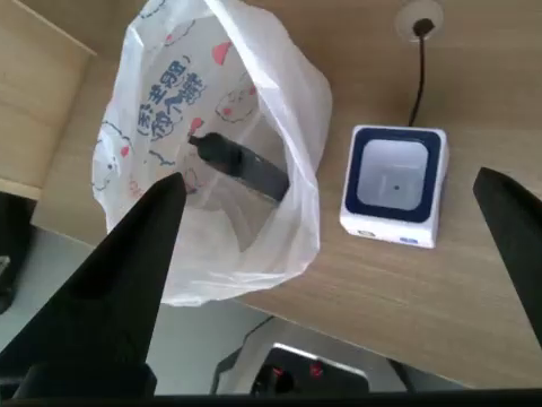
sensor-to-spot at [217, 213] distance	20 inches
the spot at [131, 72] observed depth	15 inches
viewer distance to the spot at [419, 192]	13 inches
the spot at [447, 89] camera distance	16 inches
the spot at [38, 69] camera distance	26 inches
